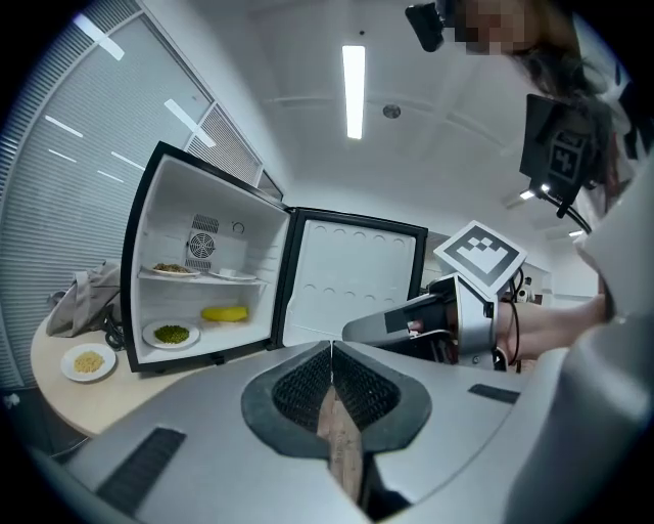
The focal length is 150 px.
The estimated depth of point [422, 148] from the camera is 2.08 metres.
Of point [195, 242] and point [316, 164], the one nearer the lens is point [195, 242].
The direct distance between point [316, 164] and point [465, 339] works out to 3.35 metres.
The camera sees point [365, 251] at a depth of 0.44 metres.
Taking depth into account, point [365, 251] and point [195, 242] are 0.53 metres apart.
